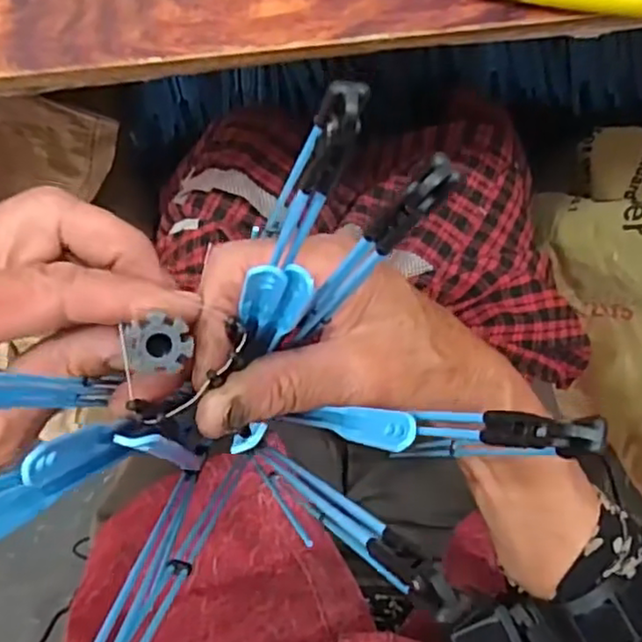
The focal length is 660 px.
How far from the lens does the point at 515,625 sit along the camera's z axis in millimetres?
292

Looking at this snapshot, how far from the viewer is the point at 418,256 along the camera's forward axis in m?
0.488

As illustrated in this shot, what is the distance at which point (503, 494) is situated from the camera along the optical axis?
293 mm

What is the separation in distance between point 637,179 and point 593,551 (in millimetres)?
590

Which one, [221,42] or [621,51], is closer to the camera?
[221,42]

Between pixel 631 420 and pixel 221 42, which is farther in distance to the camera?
pixel 631 420

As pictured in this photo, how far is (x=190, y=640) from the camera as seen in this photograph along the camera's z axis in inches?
14.76

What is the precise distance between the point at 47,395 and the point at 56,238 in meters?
0.052

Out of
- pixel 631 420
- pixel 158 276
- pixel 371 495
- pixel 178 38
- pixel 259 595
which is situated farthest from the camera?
pixel 631 420

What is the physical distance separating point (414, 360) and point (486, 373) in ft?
0.129

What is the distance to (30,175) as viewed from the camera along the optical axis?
62.2cm

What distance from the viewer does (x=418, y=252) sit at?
0.491 m

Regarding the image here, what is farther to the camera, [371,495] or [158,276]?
[371,495]

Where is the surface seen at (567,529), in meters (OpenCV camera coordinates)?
(0.108, 0.091, 0.283)

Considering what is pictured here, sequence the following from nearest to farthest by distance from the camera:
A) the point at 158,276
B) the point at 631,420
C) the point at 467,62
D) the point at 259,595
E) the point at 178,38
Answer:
the point at 158,276, the point at 178,38, the point at 259,595, the point at 631,420, the point at 467,62

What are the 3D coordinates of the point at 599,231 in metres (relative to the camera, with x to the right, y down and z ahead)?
(0.288, -0.092, 0.669)

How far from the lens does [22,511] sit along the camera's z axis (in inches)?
7.95

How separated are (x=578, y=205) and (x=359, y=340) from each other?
525 mm

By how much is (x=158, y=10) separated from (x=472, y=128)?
323mm

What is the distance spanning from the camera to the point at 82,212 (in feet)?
0.746

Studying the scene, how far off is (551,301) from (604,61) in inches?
20.01

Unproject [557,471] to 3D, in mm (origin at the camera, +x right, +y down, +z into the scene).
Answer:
(103, 65, 281)

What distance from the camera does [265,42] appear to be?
27.9cm
